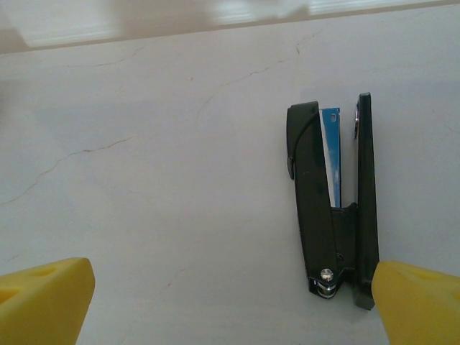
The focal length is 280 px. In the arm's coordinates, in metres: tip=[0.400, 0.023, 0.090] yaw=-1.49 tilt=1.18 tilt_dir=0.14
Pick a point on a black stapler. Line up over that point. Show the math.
Black stapler: at (339, 240)
Spot straight below the gripper: (251, 327)
Error right in the picture ≈ 0.050 m
Error up in the picture ≈ 0.034 m
Picture right, in the arm's axes = (cos(yaw), sin(yaw)) = (cos(-1.49), sin(-1.49)) = (0.081, -0.997)
Picture up, in the arm's axes = (-sin(yaw), cos(yaw)) = (0.997, 0.081)
Move = error right × picture right + error up × picture up = 0.050 × (0.081, -0.997) + 0.034 × (0.997, 0.081) = (0.038, -0.047) m
New position = tip + move = (0.400, 0.023) + (0.038, -0.047) = (0.438, -0.024) m
Distance to move = √(0.038² + (-0.047)²) = 0.060 m
Lined up to begin with (within 0.02 m)? 0.060 ≥ 0.02, so no
